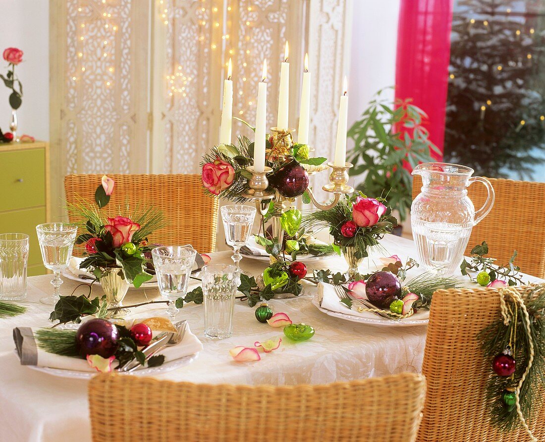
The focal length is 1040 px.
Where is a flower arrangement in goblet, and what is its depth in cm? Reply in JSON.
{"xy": [354, 225], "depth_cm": 205.9}
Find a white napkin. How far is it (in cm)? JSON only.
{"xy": [80, 364], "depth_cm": 165.2}
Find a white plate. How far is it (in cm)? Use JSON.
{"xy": [135, 373], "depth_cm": 165.5}
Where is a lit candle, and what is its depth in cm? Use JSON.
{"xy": [261, 123], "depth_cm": 193.1}
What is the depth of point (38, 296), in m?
1.994
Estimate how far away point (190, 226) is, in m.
2.574
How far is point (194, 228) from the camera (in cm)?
257.8
